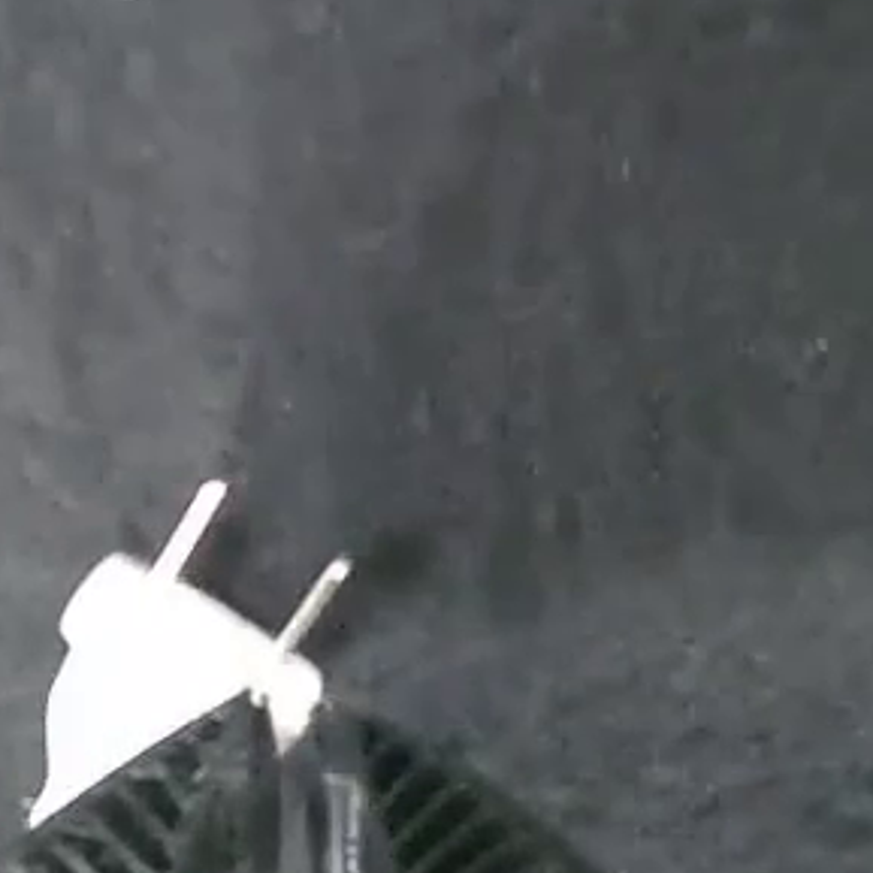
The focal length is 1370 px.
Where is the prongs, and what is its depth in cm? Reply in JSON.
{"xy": [194, 527], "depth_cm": 12.7}
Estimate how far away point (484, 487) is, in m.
0.123
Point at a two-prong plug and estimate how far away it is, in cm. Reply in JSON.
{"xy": [146, 647], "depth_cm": 13.0}
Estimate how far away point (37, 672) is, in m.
0.136
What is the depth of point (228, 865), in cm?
11.6
